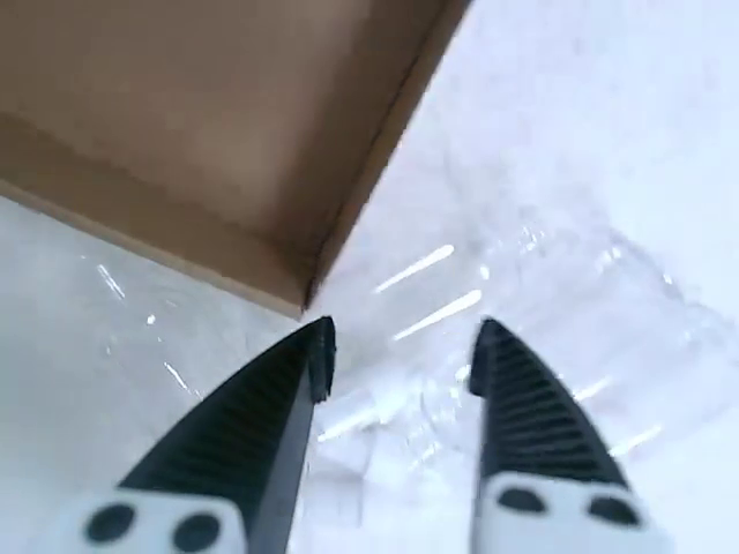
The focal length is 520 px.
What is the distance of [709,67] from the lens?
0.612 feet

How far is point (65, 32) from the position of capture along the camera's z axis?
181 millimetres

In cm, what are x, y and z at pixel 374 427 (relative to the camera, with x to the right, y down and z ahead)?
(-0.2, 6.2, 21.6)

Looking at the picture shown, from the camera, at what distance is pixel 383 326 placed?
207 mm

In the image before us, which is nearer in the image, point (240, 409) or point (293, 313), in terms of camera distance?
point (240, 409)

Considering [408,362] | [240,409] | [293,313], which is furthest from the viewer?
[408,362]

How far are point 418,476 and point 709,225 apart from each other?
153 mm

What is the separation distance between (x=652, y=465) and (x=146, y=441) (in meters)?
0.216

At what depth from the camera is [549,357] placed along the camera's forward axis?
21.1cm

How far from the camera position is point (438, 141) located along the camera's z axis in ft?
0.629

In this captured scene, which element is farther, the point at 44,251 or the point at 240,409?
the point at 44,251

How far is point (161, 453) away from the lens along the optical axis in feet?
0.301

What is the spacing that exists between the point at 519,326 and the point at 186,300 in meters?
0.132

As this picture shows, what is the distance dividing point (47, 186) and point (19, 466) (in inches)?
5.51

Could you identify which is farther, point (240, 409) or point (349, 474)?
point (349, 474)

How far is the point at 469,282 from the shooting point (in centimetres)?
20.3

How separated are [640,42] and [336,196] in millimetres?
121

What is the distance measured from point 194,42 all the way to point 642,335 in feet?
0.661

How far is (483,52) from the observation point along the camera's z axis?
0.185 m

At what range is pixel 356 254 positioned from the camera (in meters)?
0.201

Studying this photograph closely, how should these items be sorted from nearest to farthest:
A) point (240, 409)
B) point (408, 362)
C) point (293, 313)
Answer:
point (240, 409) → point (293, 313) → point (408, 362)

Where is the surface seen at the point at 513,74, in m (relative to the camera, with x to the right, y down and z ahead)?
(0.047, -0.073, 0.187)

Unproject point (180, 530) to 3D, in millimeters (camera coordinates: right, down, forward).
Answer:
(-28, 35, 73)
